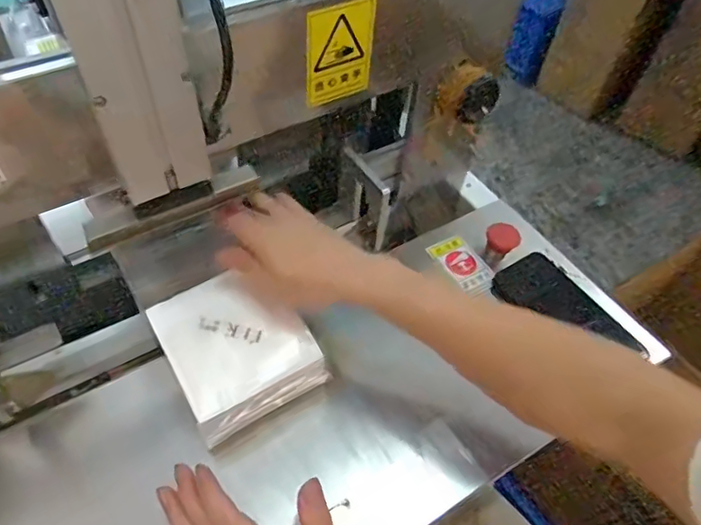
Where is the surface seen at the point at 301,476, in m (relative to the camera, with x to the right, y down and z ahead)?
(-0.043, 0.190, 0.453)

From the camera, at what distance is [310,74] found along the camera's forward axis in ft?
1.344

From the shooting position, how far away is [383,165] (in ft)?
1.924

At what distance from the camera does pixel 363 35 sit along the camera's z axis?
16.37 inches

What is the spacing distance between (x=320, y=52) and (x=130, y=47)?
0.160 meters

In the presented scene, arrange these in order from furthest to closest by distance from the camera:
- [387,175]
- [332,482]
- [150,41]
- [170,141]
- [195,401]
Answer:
1. [387,175]
2. [332,482]
3. [195,401]
4. [170,141]
5. [150,41]

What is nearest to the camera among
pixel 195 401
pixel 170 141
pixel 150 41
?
pixel 150 41

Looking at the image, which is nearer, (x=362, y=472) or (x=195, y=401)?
(x=195, y=401)

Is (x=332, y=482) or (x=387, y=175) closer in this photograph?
(x=332, y=482)

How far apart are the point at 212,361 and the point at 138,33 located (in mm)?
258

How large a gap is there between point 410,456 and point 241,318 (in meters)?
0.202

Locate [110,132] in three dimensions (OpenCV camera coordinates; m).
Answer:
(-0.153, -0.082, 0.318)

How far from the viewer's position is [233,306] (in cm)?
45.1

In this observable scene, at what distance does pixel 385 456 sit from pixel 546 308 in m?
0.250

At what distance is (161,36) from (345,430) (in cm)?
36.0

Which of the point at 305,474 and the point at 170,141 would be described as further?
the point at 305,474

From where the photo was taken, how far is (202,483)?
14.49 inches

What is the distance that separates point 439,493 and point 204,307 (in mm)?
265

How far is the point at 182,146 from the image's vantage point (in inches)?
13.97

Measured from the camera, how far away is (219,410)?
41.0 centimetres

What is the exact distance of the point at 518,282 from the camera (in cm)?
59.1

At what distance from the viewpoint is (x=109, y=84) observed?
29.4 cm

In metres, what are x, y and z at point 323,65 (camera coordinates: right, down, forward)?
(-0.022, -0.159, 0.413)
